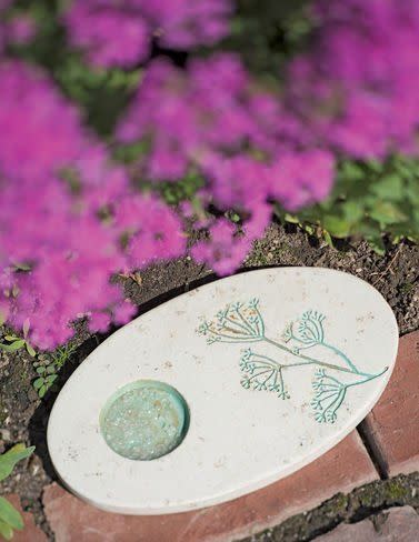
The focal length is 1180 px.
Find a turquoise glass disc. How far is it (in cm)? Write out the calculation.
Pixel: (145, 420)
Opposite edges: (101, 432), (187, 408)
Size in the image = √((187 - 101)² + (432 - 408)²) = 89 px
True size ≈ 8.0 cm
Distance from the camera = focal length × true size / size in the image = 1180 × 8.0 / 89 = 106.1 cm
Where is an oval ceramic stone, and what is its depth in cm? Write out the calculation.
Pixel: (231, 388)
Opposite edges: (58, 468), (391, 314)
Size in the image = √((391 - 58)² + (468 - 314)²) = 367 px
True size ≈ 33.3 cm
Distance from the camera = focal length × true size / size in the image = 1180 × 33.3 / 367 = 107.1 cm
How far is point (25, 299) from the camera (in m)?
1.097
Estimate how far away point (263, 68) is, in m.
0.822
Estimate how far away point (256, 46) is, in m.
0.825
